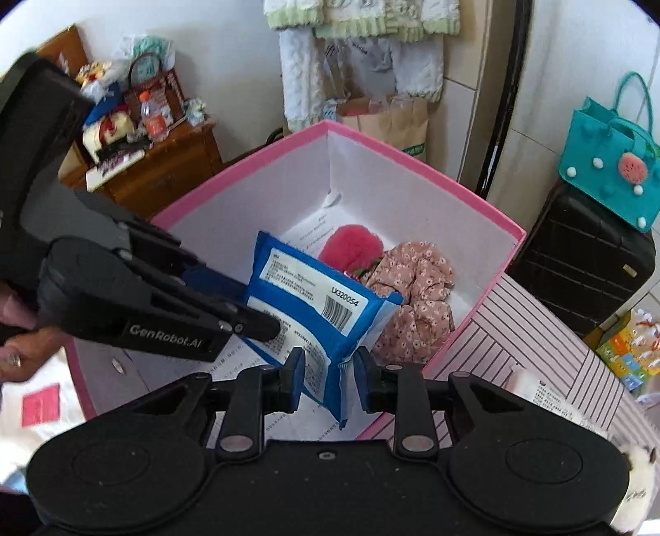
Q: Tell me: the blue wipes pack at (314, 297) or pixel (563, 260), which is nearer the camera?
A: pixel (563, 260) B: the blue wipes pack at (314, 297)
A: B
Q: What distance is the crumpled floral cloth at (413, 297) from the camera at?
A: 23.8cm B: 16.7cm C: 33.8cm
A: A
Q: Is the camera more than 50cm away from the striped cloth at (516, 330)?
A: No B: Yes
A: A
